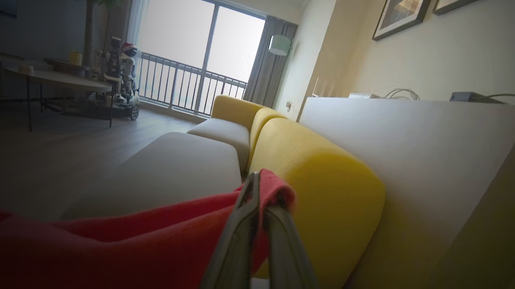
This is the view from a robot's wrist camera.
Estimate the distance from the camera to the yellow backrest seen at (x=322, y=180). Approximately 0.47 meters.
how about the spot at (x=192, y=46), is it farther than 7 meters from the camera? No.
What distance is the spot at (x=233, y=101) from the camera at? Approximately 2.50 meters.
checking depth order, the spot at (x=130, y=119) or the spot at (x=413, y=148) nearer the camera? The spot at (x=413, y=148).
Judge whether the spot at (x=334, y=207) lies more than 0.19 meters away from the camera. Yes.
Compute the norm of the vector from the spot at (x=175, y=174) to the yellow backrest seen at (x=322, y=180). Approximately 0.63 meters.
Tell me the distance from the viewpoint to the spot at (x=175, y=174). Approximately 0.85 meters.
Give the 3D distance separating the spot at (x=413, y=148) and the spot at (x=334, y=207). Approximately 0.27 meters.
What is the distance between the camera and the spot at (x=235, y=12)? Approximately 3.15 meters.
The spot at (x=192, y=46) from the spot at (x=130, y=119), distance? Approximately 1.57 meters.
